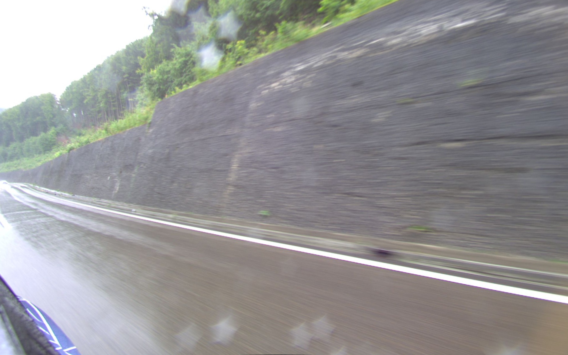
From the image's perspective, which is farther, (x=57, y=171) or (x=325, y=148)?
(x=57, y=171)

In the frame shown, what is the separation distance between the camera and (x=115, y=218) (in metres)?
11.9

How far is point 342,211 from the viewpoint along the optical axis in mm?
7595

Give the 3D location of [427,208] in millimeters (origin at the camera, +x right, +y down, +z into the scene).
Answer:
(3143, 649, 6249)

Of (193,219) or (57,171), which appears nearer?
(193,219)

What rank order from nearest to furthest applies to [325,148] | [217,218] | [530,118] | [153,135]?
[530,118] → [325,148] → [217,218] → [153,135]

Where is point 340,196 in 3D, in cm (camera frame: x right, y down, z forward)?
(158, 50, 771)

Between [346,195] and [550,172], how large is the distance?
154 inches

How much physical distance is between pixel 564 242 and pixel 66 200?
2817 centimetres

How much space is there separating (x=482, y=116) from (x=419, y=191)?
6.19 feet

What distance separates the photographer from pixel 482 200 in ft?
18.5

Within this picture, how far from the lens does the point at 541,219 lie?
5.00 meters

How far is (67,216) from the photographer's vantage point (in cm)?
1232

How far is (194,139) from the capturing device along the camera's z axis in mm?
13656

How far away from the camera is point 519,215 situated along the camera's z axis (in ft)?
17.0

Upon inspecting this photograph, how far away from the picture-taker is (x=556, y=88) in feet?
17.4

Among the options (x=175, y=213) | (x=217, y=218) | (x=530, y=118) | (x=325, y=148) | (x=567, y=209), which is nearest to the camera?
(x=567, y=209)

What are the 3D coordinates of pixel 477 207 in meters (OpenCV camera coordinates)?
(3.81, 0.58, 5.68)

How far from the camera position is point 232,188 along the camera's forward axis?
10.7 m

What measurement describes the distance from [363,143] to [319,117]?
1.85 metres

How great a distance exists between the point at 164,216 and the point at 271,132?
574 cm

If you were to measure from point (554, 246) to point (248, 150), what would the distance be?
8436 millimetres

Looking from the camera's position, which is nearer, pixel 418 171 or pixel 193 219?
pixel 418 171
